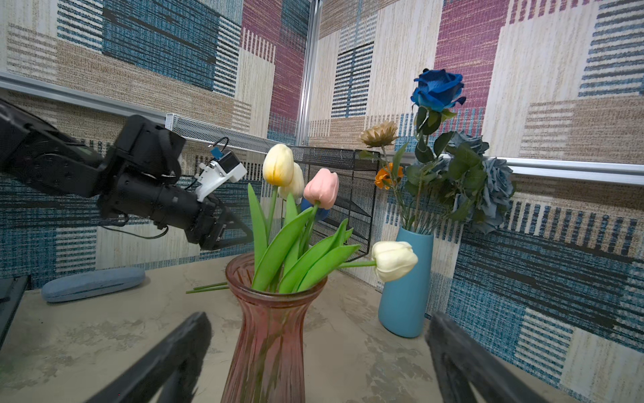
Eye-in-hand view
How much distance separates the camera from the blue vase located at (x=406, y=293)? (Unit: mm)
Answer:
Approx. 483 mm.
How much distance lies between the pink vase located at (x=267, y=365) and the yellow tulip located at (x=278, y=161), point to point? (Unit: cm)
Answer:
Approx. 18.4 cm.
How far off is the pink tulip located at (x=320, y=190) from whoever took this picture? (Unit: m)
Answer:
Approx. 0.241 m.
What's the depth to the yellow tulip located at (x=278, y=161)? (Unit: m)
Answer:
Approx. 0.245 m.
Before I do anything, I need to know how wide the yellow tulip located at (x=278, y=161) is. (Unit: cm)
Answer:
Approx. 3.3 cm.
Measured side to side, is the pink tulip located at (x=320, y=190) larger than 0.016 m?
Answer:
Yes.
